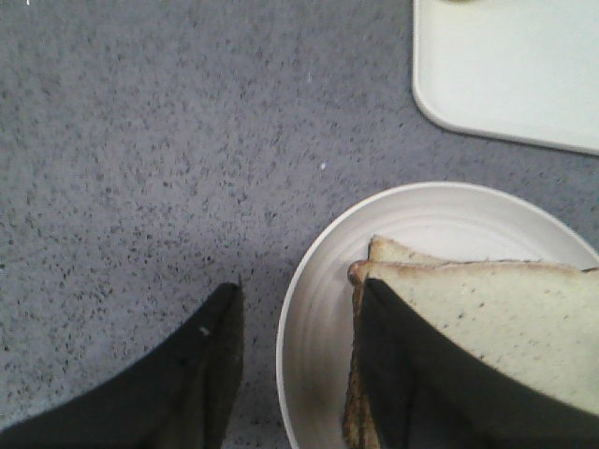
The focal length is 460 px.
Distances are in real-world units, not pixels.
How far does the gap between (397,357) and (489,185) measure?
0.250m

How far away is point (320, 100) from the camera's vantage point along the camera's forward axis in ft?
1.050

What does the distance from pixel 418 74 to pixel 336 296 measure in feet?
0.577

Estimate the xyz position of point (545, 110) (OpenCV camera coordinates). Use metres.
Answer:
(0.178, -0.067, 0.336)

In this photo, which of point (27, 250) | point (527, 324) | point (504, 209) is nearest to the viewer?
point (527, 324)

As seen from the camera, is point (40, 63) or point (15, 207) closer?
point (15, 207)

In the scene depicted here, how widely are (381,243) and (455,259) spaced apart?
0.053m

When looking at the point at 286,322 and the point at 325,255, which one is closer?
the point at 286,322

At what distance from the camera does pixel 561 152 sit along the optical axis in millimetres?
326

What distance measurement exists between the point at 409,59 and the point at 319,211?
14.4 centimetres

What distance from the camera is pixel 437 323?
0.216 metres

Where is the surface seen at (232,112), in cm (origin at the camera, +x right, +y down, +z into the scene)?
(-4.5, -6.1, 30.7)

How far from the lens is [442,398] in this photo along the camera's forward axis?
0.221ft

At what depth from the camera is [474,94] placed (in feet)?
1.096

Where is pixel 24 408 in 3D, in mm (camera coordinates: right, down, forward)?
(-134, 99, 224)

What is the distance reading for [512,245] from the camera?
0.283 metres

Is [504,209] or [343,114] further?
[343,114]

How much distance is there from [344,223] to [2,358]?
7.44 inches

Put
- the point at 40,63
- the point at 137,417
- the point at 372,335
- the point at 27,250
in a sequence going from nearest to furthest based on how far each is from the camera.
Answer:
1. the point at 137,417
2. the point at 372,335
3. the point at 27,250
4. the point at 40,63

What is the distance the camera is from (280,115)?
0.311 m

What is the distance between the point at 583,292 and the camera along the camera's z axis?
0.220 metres

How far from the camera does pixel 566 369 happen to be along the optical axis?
0.210m

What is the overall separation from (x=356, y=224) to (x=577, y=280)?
0.367 feet
